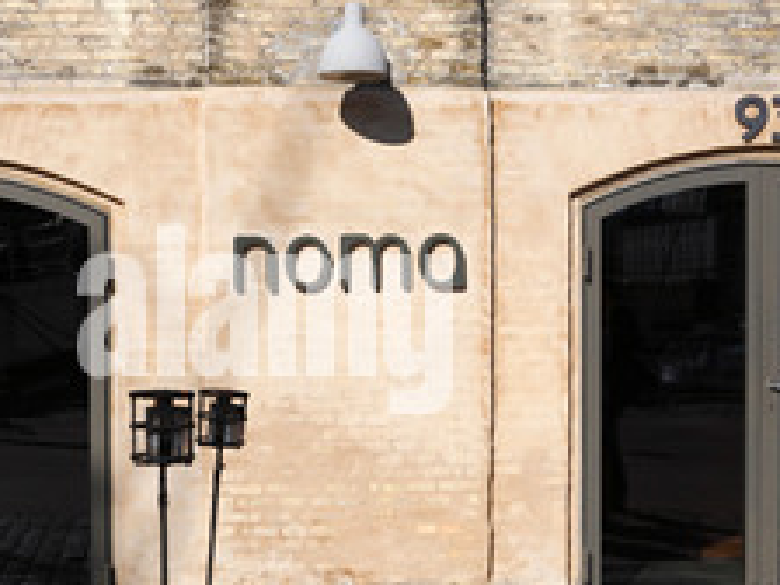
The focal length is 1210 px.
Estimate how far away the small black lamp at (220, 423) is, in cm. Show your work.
Edges: (220, 388), (220, 450)
True size ~ 25.2 cm
Size in pixels = 450 - 388 = 62 px
Depth = focal length * true size / size in pixels = 1210 * 25.2 / 62 = 491.8 cm
